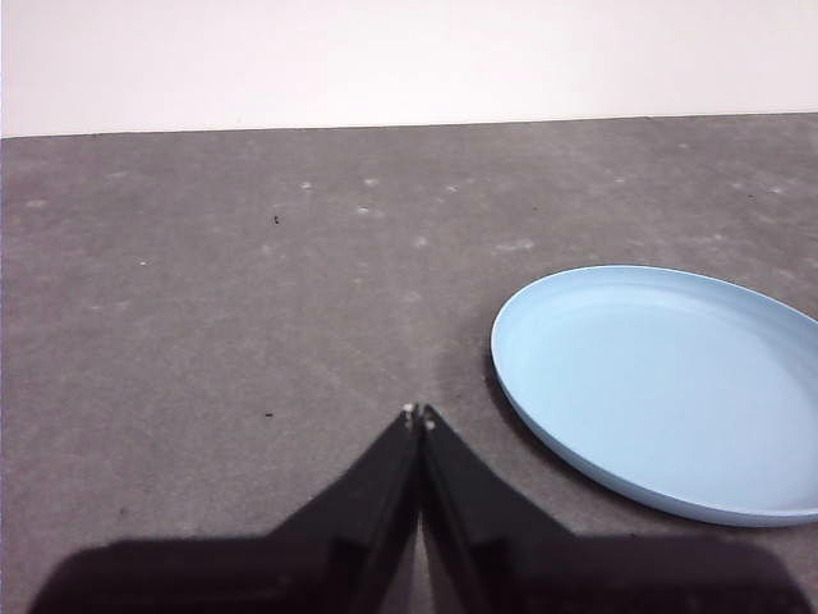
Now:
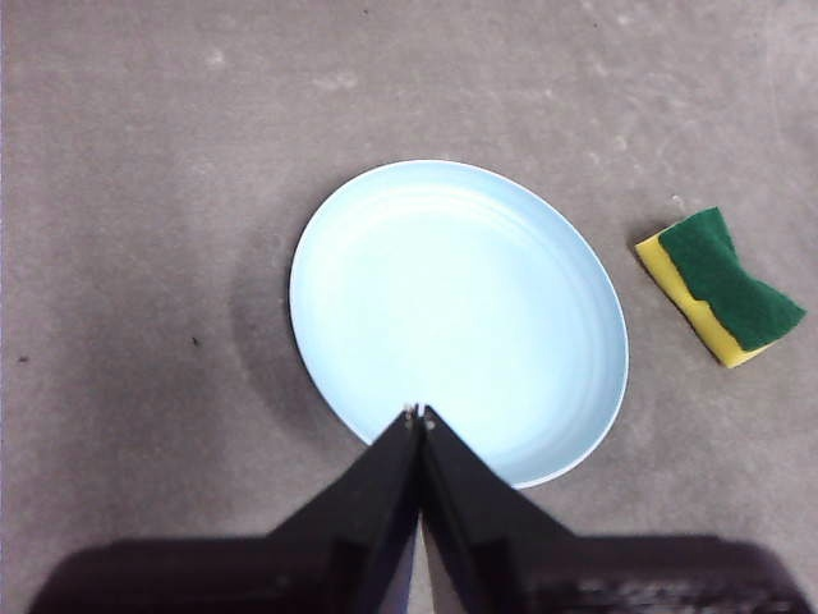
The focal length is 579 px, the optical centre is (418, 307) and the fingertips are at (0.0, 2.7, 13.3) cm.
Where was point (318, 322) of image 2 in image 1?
[521, 389]
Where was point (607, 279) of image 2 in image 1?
out of view
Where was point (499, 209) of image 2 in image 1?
[691, 303]
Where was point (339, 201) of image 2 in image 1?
[524, 298]
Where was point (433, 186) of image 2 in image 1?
[616, 287]
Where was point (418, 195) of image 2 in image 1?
[601, 294]
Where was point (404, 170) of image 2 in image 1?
[585, 275]
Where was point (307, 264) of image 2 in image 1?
[503, 344]
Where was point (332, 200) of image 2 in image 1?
[517, 297]
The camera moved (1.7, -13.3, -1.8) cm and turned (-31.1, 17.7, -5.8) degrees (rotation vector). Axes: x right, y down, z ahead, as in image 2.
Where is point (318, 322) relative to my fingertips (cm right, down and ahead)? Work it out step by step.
Match in image 1: (521, 389)
Lens distortion: small
Without the rotation = (521, 389) rotated by (31.1, -17.7, 5.8) degrees = (345, 60)
Parallax in y = 60 − 322 = -262 px
Pixels from centre = 60 − 307 = -247 px
Depth = (focal length × move down − pixels from centre × move ahead) / parallax = (579 × (-13.3) − (-247) × (-1.8)) / (-262) = (-7700.7 − 444.6) / (-262) = -8145.3 / (-262) = 31.1 cm
Right of the camera = (x − centre x) × depth / focal length = (318 − 418) × 31.1 / 579 = -5.4 cm
Down from the camera = (y − centre y) × depth / focal length = (322 − 307) × 31.1 / 579 = 0.8 cm
From the fingertips = (right, down, depth) − fingertips = (-5.4, 0.8, 31.1) − (0.0, 2.7, 13.3) = (-5.4, -1.9, 17.8) cm
Is that point where the fingertips would close? no
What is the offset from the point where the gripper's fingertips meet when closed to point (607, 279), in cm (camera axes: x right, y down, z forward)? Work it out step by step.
Match in image 1: out of view, so can't triangulate
Depth by eye ≈ 36.9 cm
Right of the camera = (x − centre x) × depth / focal length = (607 − 418) × 36.9 / 579 = 12.0 cm
Down from the camera = (y − centre y) × depth / focal length = (279 − 307) × 36.9 / 579 = -1.8 cm
From the fingertips = (right, down, depth) − fingertips = (12.0, -1.8, 36.9) − (0.0, 2.7, 13.3) = (12.0, -4.5, 23.6) cm
Is that point where the fingertips would close? no
